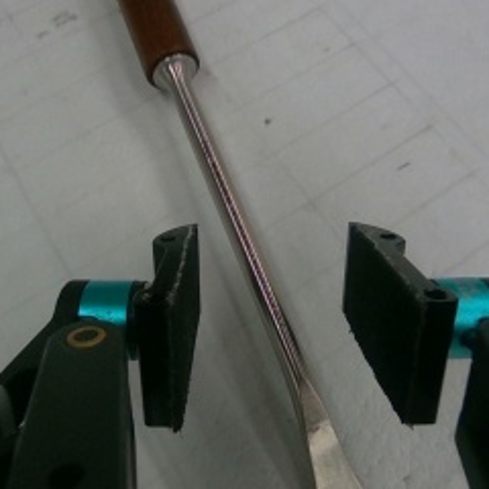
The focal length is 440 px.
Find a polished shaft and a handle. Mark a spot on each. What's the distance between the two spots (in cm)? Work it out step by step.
Polished shaft: pixel (176, 70), depth ≈ 13.7 cm
Handle: pixel (147, 31), depth ≈ 13.7 cm
Offset in the image plane ≈ 1.5 cm
Depth offset = 13.7 - 13.7 = 0.0 cm
Total distance = √(offset in the image plane² + depth offset²) = √(1.5² + 0.0²) = 1.5 cm
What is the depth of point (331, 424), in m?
0.11
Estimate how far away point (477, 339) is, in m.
0.07
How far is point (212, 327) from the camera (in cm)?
12.2
